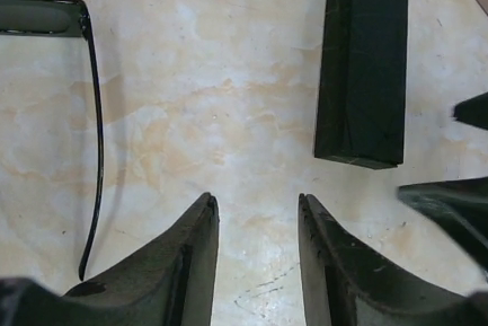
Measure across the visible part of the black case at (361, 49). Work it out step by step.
Real size ≈ 5.8 cm
Endpoints: (323, 46), (406, 53)
Size in pixels = √((406 − 323)² + (53 − 46)²) = 83 px
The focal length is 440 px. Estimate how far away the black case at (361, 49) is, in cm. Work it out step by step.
Depth = focal length × real size ÷ size in pixels = 440 × 5.8 ÷ 83 = 30.7 cm
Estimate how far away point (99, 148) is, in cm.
24.6
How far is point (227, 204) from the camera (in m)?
0.287
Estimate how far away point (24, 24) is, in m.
0.245
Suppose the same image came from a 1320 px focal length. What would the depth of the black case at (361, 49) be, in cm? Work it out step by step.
Depth = focal length × real size ÷ size in pixels = 1320 × 5.8 ÷ 83 = 92.2 cm
